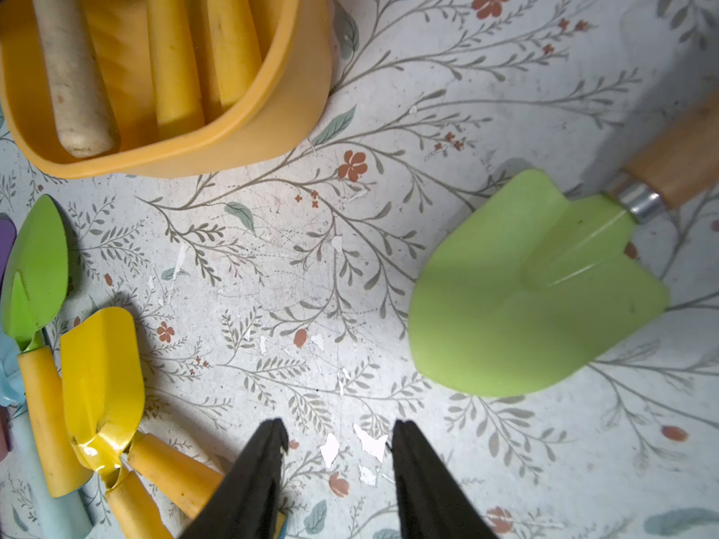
> So is the spot at pixel 615,49 further from the camera than 30 cm, would you say?
[A] Yes
[B] No
B
> Please determine how far apart the spot at pixel 615,49 and the spot at pixel 654,130 are.
[A] 7 cm
[B] 4 cm
B
> how far away is the spot at pixel 615,140 from the spot at pixel 261,434
[A] 30 cm
[B] 17 cm
B
> Give the depth of the spot at pixel 261,434 relative to the camera.
[A] 8 cm
[B] 15 cm
A
> Report the depth value at the spot at pixel 122,311.
[A] 43 cm
[B] 20 cm
[C] 9 cm
[D] 4 cm
B
> How far is the spot at pixel 654,130 from where the picture was taken?
[A] 7 cm
[B] 25 cm
[C] 48 cm
[D] 13 cm
D
> Please tell me the depth of the spot at pixel 615,140 as seen from the camera.
[A] 13 cm
[B] 9 cm
A
